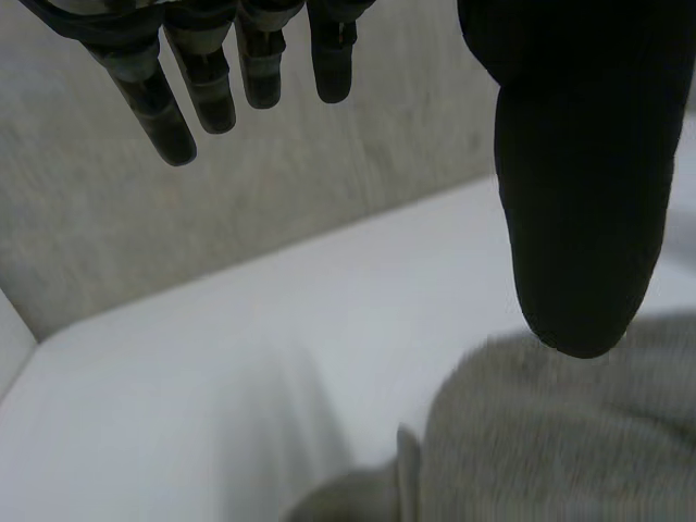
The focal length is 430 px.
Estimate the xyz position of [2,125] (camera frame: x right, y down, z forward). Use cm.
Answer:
(-44.9, -18.0, 54.8)

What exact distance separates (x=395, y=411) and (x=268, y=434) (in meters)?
0.108

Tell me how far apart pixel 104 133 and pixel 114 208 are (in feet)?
0.348

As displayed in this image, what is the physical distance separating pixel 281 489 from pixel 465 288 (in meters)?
0.285

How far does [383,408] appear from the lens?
1.152 feet

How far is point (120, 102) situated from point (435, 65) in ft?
1.561

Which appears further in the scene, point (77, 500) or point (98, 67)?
point (98, 67)

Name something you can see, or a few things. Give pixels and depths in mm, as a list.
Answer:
- towel (544,436): 291 mm

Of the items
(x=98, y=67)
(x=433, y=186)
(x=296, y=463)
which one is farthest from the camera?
(x=433, y=186)

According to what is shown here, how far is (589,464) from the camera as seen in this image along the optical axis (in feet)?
0.882

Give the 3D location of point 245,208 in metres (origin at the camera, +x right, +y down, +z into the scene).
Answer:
(-0.165, -0.090, 0.681)

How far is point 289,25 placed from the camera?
1.971ft

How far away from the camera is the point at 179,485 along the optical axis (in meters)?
0.330

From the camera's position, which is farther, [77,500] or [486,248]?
[486,248]

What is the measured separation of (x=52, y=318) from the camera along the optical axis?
0.651 meters

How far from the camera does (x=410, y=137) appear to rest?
72.0 centimetres

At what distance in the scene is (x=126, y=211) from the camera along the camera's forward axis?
630 millimetres

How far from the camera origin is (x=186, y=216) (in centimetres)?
65.8
